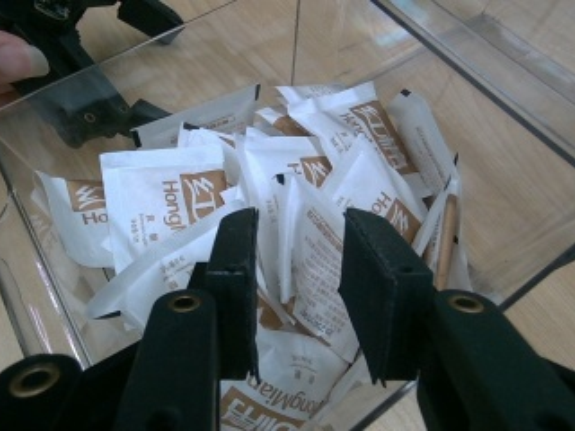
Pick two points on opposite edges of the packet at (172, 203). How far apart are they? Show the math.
Real span ≈ 4.3 cm
Edges: (109, 212), (221, 197)
Apparent span = √((221 - 109)² + (212 - 197)²) = 113 px
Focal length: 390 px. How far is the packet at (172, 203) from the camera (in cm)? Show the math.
Distance = focal length · real span / apparent span = 390 · 4.3 / 113 = 14.8 cm
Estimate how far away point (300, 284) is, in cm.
13.4
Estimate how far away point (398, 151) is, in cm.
18.2
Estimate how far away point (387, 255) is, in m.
0.08
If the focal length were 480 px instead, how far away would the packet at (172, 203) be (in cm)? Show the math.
Distance = focal length · real span / apparent span = 480 · 4.3 / 113 = 18.3 cm
